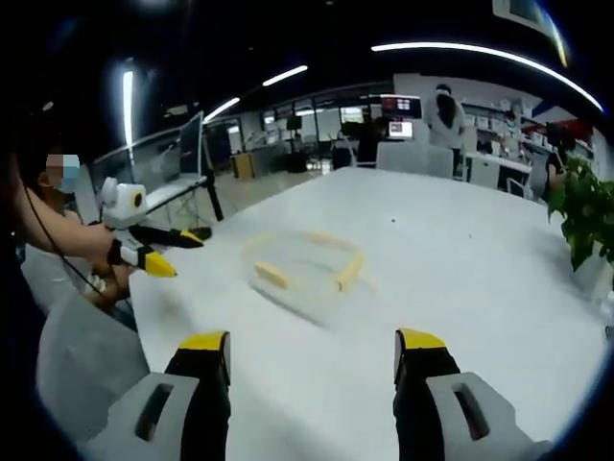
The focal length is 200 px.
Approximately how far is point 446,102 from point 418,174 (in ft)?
5.769

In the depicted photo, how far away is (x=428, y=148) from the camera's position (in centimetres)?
85.0

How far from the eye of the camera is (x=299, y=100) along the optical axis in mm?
4687

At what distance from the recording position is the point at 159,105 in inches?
113.49

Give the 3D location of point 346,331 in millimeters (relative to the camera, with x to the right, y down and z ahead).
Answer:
(48, 126, 244)

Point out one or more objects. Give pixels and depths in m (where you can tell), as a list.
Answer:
- container (305,261): 0.393 m
- grey chair (82,374)

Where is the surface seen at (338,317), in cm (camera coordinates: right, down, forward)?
(3.9, 11.3, 26.8)

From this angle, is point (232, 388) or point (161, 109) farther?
point (161, 109)

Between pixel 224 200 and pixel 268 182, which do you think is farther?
pixel 268 182

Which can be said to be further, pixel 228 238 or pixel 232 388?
pixel 228 238

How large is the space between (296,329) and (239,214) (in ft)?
1.727

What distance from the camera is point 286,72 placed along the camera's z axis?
3.335 m

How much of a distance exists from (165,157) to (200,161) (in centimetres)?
528.7

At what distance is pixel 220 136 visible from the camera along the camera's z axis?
4.778 meters

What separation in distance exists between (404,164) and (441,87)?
2.057 m

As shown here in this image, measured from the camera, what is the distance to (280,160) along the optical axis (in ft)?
16.528

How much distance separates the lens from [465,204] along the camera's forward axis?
543 mm

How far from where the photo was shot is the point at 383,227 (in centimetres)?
47.5
